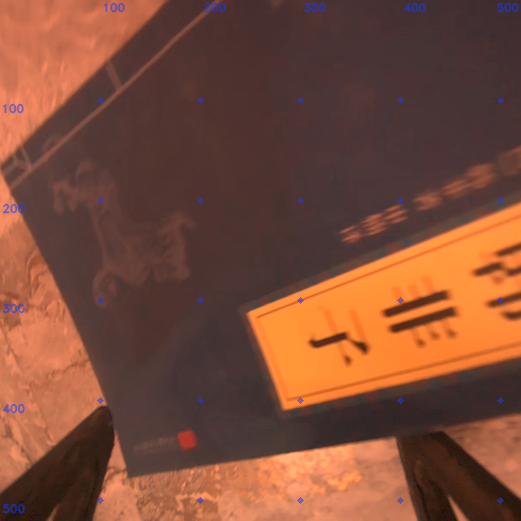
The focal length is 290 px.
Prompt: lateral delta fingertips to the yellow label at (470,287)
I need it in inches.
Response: Right by 2.1 in.

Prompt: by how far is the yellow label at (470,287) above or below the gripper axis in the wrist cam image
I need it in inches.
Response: Up by 1.9 in.

